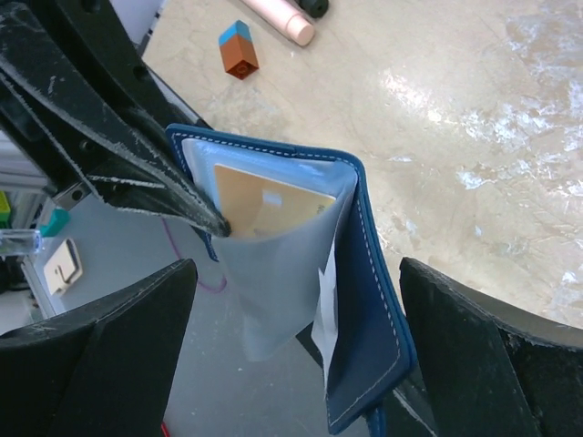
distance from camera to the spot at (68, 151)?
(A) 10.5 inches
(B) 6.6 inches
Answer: (B) 6.6 inches
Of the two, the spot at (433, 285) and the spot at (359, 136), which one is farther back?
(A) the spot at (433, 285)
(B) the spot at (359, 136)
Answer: (B) the spot at (359, 136)
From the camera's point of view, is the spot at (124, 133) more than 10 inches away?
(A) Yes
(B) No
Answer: (B) No
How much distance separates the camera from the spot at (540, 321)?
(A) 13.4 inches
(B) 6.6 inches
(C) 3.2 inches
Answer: (C) 3.2 inches
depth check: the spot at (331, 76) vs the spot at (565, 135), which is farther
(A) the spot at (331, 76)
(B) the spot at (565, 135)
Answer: (A) the spot at (331, 76)
